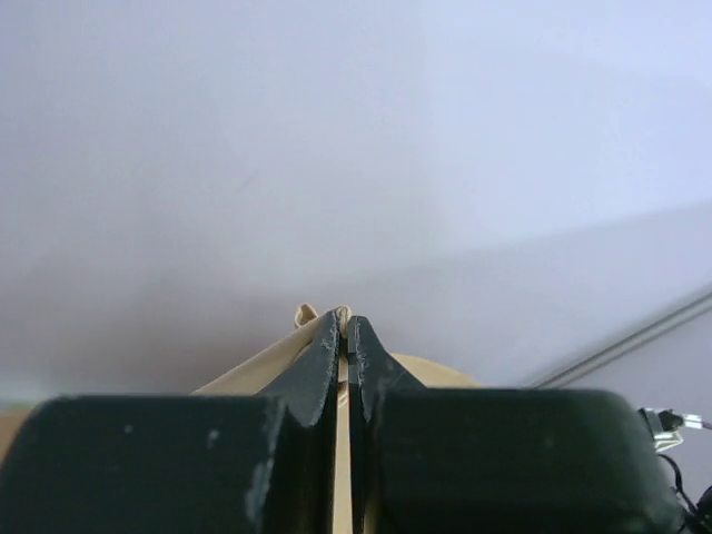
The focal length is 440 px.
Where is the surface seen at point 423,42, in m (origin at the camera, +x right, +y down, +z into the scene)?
(0.048, -0.164, 0.313)

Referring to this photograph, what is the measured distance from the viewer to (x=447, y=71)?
335 mm

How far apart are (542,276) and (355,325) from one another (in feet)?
1.73

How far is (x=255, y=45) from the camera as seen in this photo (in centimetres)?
28.9

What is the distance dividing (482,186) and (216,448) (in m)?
0.44

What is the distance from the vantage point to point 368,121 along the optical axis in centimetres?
35.3

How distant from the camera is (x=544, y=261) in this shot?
22.48 inches

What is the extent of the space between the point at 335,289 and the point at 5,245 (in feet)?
1.02

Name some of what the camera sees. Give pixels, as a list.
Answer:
- cloth (268, 357)

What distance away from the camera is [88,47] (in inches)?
10.55

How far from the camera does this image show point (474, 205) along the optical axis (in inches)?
18.02

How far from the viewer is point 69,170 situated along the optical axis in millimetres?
326

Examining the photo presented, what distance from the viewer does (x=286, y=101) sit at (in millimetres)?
324

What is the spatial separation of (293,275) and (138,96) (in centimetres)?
23.2

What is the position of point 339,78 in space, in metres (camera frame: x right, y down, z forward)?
(-0.013, -0.141, 0.320)

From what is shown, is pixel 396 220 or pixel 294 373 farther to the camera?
pixel 396 220

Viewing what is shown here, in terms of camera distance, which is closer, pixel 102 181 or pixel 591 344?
pixel 102 181

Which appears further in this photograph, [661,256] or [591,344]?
[591,344]
